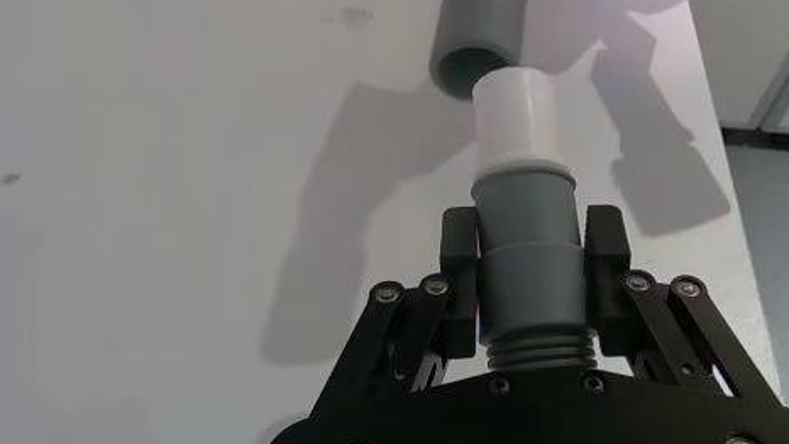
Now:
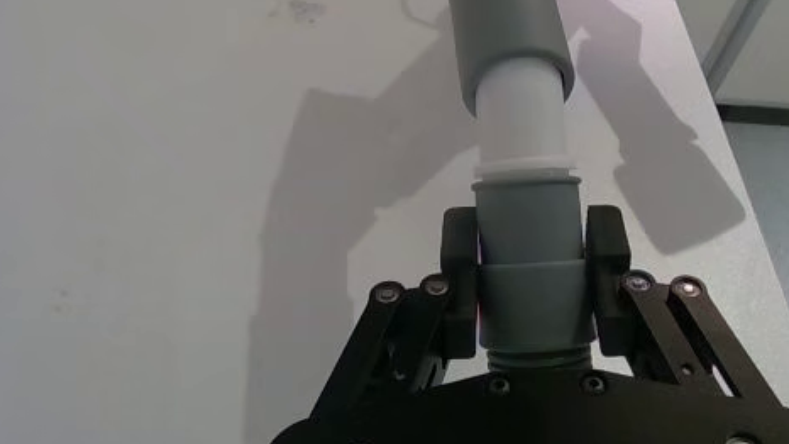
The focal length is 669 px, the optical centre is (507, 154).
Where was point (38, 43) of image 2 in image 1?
[139, 35]
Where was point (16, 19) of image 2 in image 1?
[125, 16]
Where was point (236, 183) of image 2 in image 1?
[284, 154]
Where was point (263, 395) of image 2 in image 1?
[288, 320]
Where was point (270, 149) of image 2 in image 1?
[314, 129]
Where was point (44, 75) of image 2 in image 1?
[142, 61]
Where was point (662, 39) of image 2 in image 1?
[675, 53]
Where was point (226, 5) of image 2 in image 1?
[290, 11]
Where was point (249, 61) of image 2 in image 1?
[305, 57]
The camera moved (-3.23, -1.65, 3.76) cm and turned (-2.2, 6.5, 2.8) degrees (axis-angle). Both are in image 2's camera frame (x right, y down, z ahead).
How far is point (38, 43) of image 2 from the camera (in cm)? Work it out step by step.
Same point in image 1: (139, 35)
Lens distortion: small
With the camera's turn undone = (139, 35) rotated by (2.2, -6.5, -2.8) degrees = (23, 20)
Shift in y = 20 - 43 = -23 px
Pixels from centre = 20 - 154 = -134 px
Depth = (focal length * move down - pixels from centre * move ahead) / shift = (669 * (-1.65) - (-134) * 3.76) / (-23) = (-1103.85 - (-503.84)) / (-23) = -600.01 / (-23) = 26.1 cm
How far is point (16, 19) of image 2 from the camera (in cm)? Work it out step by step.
Same point in image 1: (125, 16)
Lens distortion: too large to triangulate
Depth by eye ~ 26.5 cm
